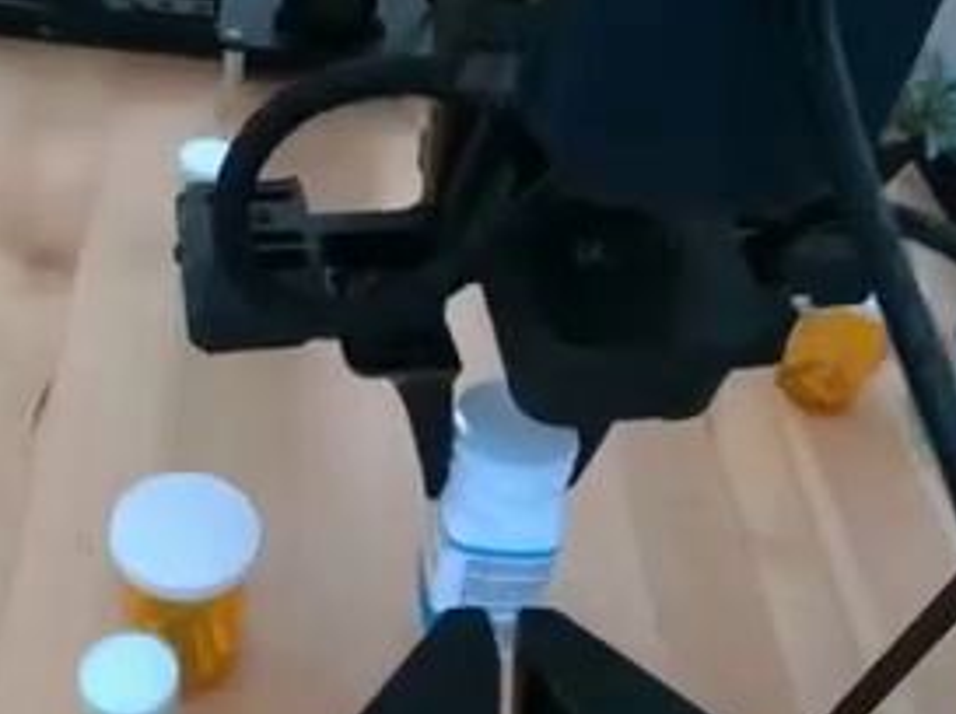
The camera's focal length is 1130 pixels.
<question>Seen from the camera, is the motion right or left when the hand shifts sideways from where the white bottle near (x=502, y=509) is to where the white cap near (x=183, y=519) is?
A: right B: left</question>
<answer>B</answer>
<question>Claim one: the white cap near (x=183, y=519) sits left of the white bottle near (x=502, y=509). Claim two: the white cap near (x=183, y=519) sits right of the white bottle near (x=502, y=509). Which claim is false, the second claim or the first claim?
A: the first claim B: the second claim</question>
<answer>B</answer>
